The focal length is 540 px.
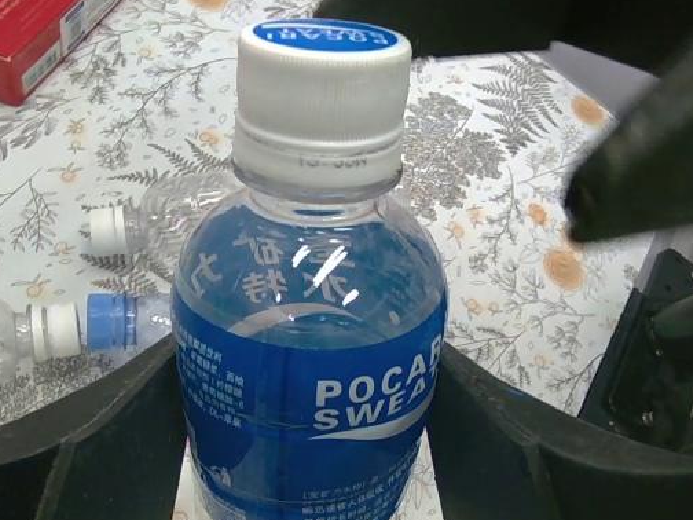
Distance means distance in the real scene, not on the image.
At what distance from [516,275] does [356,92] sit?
0.402m

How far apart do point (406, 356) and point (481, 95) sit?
0.503 metres

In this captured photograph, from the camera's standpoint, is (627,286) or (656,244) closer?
(627,286)

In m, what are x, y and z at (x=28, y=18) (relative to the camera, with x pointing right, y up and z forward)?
(-0.216, 0.164, 0.357)

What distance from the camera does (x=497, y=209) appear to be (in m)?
0.489

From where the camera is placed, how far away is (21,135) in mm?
367

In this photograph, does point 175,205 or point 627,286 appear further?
point 627,286

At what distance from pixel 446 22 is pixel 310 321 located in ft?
0.262

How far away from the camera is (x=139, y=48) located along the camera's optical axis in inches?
17.17

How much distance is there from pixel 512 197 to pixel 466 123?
0.281 ft

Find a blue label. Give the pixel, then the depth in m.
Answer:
(310, 359), 0.094 m

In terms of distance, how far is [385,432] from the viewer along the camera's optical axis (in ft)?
0.348

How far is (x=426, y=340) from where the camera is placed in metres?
0.106

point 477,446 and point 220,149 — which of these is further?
point 220,149

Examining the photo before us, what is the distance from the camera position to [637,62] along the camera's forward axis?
0.461 ft

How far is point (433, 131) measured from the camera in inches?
19.96

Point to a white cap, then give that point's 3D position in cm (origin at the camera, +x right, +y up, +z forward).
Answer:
[55, 328], at (-15.6, -3.6, 27.7)

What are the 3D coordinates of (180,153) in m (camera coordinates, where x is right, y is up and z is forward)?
(-0.126, 0.081, 0.405)

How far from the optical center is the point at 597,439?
0.080 metres
